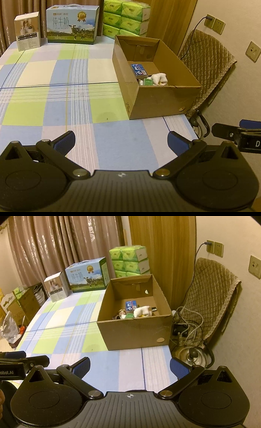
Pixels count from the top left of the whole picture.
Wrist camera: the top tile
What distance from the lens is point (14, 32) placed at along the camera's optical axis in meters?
1.038

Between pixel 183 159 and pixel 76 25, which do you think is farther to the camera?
pixel 76 25

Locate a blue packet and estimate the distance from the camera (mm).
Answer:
(138, 70), 544 mm

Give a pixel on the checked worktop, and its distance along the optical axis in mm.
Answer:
(30, 99), 380 mm

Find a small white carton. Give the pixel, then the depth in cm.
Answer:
(27,31), 48.5 cm

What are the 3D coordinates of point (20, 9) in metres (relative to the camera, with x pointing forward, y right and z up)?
(0.883, -1.164, 1.018)

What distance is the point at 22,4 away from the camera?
850mm

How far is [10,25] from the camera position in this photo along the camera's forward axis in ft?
3.100

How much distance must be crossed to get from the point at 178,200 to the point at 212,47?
917mm

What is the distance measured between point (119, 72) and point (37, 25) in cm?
49.6

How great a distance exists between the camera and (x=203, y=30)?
793 mm

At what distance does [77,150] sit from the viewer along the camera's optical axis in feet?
1.034

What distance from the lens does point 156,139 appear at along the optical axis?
387 mm

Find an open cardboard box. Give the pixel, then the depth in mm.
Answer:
[155, 102], 381 mm

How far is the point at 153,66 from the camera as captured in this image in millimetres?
648

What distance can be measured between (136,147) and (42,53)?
60.6 cm

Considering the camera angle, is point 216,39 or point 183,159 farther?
point 216,39

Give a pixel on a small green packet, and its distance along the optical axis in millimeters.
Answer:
(148,82), 464 millimeters

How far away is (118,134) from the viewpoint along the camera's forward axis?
373 mm

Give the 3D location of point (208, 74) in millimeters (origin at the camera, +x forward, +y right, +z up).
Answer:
(766, 484, 190)

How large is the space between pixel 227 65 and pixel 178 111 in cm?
47.9
